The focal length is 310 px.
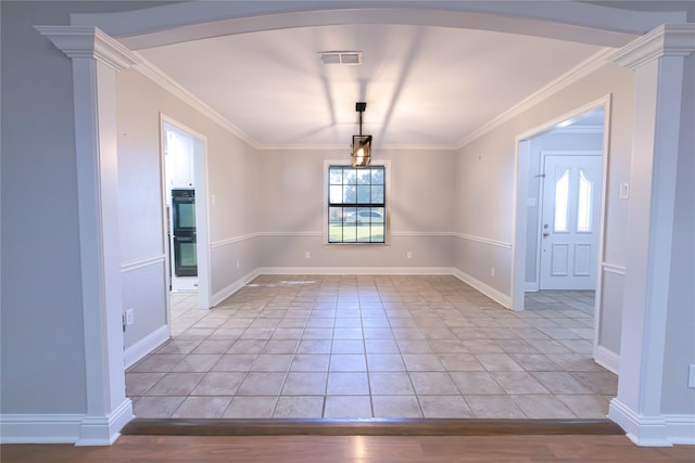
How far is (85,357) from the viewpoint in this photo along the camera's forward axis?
1633mm

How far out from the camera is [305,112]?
3.92 metres

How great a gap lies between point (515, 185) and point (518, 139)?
1.82 ft

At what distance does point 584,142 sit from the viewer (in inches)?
187

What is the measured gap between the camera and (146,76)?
266cm

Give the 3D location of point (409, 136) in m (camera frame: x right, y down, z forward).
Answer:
(1.05, -1.60, 5.25)

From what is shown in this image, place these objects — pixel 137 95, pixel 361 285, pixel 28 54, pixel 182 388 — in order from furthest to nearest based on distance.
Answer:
pixel 361 285, pixel 137 95, pixel 182 388, pixel 28 54

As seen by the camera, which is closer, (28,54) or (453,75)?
(28,54)

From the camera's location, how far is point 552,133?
4754mm

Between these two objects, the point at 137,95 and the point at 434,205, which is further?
the point at 434,205

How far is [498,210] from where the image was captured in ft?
14.1

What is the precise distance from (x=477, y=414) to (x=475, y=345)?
42.2 inches

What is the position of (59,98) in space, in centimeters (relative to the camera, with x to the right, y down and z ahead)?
(-144, -67, 157)

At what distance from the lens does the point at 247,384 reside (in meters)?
2.22

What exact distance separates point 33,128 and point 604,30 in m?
2.92

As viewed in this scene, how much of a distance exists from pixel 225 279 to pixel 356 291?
6.32ft

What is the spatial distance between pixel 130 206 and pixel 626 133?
12.7 ft

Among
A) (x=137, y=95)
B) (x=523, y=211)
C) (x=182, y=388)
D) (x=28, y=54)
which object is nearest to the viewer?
(x=28, y=54)

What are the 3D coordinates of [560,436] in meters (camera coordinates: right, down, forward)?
(1.17, 1.12, 1.72)

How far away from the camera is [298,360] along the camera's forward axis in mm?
2580

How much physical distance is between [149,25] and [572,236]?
18.4 feet

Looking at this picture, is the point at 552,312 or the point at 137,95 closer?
the point at 137,95

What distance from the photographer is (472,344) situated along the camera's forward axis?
115 inches
